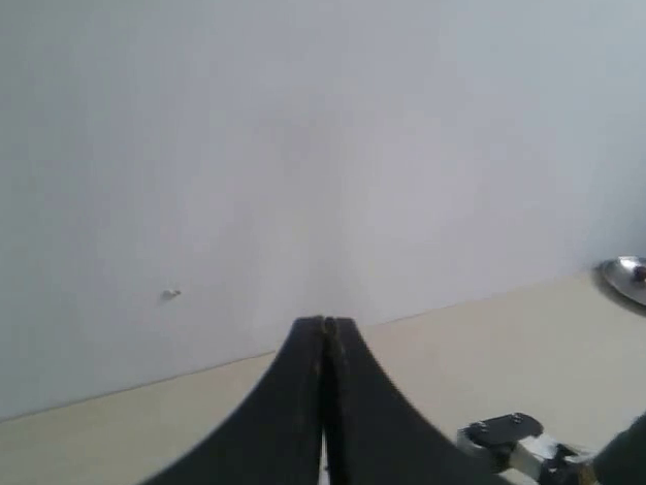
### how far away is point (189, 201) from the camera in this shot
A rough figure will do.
57 cm

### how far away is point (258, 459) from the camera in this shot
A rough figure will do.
7 cm

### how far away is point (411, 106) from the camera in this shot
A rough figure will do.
63 cm

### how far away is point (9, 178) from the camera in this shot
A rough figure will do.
48 cm

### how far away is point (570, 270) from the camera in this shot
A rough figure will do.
94 cm

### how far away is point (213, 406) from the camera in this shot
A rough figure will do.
65 cm

